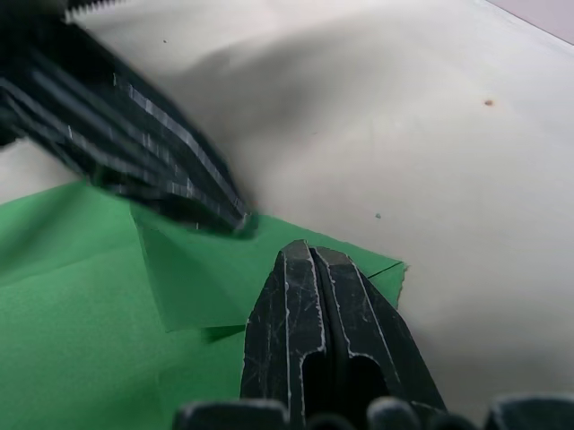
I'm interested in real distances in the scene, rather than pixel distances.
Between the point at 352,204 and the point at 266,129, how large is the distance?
0.148 ft

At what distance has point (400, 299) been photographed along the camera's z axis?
3.85 inches

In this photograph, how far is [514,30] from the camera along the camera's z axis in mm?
160

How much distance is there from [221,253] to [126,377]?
0.040 metres

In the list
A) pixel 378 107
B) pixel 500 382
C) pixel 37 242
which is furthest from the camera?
pixel 378 107

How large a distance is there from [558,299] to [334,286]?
7.1 centimetres

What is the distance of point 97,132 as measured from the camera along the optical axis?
8.6 cm

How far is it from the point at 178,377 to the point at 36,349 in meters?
0.041

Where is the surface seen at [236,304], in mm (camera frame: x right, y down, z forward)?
(-14, 26, 98)

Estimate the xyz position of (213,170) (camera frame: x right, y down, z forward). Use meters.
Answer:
(-0.020, -0.011, 0.095)

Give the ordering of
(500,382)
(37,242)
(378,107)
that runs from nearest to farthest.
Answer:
(500,382), (37,242), (378,107)

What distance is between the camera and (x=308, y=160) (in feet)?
0.410

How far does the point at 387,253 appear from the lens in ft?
0.345

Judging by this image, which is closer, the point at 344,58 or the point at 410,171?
the point at 410,171

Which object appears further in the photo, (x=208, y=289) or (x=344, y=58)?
(x=344, y=58)

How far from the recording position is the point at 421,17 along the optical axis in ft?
0.550

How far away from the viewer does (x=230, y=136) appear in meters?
0.132

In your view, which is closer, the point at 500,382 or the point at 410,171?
the point at 500,382

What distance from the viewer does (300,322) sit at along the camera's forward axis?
0.205 feet

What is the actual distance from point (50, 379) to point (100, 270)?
3.0 centimetres

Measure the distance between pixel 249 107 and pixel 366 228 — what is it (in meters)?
0.069

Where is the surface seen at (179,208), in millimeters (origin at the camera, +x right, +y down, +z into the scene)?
(-29, -1, 94)

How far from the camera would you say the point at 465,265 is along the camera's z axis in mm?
102
